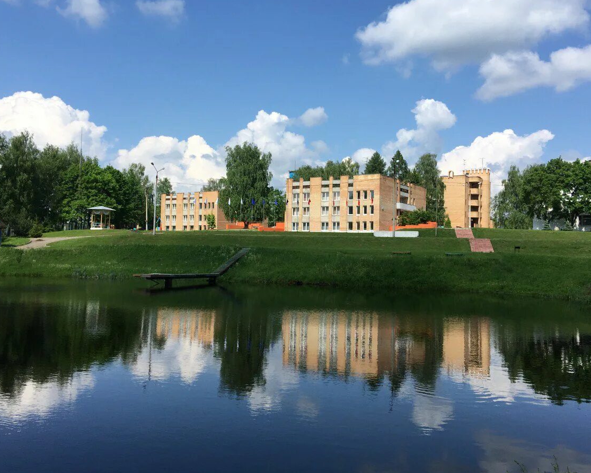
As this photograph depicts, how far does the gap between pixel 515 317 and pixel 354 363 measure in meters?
17.6

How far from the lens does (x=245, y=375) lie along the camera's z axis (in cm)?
1872

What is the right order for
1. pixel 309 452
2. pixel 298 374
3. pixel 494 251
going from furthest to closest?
pixel 494 251
pixel 298 374
pixel 309 452

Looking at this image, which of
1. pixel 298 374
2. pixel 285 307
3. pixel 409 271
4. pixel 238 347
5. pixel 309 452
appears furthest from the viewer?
pixel 409 271

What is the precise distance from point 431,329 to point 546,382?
1035cm

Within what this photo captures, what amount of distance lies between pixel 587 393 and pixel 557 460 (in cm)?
666

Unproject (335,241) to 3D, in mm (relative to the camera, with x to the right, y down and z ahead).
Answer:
(5949, 698, 74961)

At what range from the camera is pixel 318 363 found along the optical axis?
68.8ft

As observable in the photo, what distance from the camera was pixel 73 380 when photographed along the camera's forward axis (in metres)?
17.4

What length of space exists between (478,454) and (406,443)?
174 cm

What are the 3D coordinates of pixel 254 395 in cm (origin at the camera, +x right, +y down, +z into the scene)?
(-134, 518, 1634)

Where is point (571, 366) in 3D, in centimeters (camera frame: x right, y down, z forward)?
(1158, 544, 2096)

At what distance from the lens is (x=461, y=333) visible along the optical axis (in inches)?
1098

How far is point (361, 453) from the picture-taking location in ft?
40.2

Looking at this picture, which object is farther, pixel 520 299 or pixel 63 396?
pixel 520 299

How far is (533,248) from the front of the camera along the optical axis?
217 ft

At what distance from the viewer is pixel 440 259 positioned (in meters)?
56.2

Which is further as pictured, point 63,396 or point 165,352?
point 165,352

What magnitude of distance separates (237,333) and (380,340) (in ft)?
24.4

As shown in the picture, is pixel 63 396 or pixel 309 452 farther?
pixel 63 396

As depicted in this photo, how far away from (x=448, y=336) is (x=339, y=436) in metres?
15.5

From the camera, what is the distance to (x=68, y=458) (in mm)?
11478

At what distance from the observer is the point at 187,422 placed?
45.4 ft
